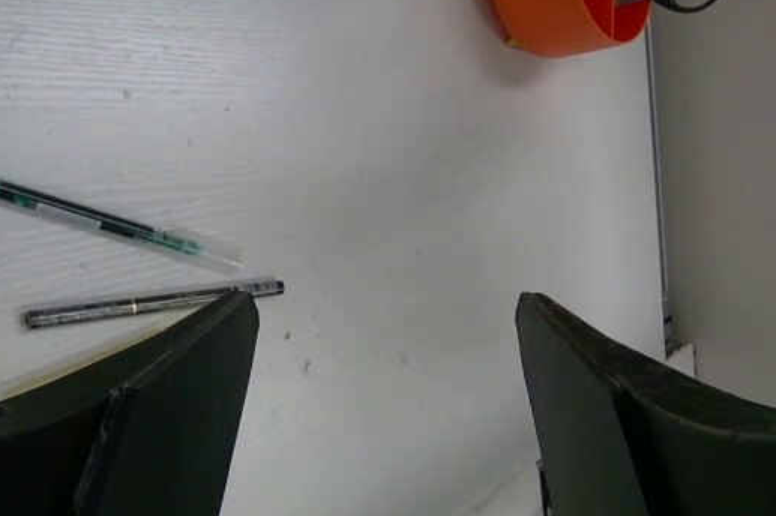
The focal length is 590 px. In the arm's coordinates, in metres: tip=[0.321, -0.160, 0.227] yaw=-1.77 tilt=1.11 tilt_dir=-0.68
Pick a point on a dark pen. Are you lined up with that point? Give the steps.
Dark pen: at (150, 305)
Where the gripper would land if it went straight down: (114, 280)
Error right in the picture ≈ 0.018 m
Error up in the picture ≈ -0.014 m
Picture right, in the arm's axes = (cos(yaw), sin(yaw)) = (cos(-1.77), sin(-1.77)) = (-0.198, -0.980)
Picture up, in the arm's axes = (-sin(yaw), cos(yaw)) = (0.980, -0.198)
Move = error right × picture right + error up × picture up = 0.018 × (-0.198, -0.980) + (-0.014) × (0.980, -0.198) = (-0.017, -0.015) m
Goal = tip + move = (0.321, -0.160) + (-0.017, -0.015) = (0.304, -0.175) m
Distance to move = √((-0.017)² + (-0.015)²) = 0.023 m
Lined up (within 0.02 m)? 0.023 ≥ 0.02, so no
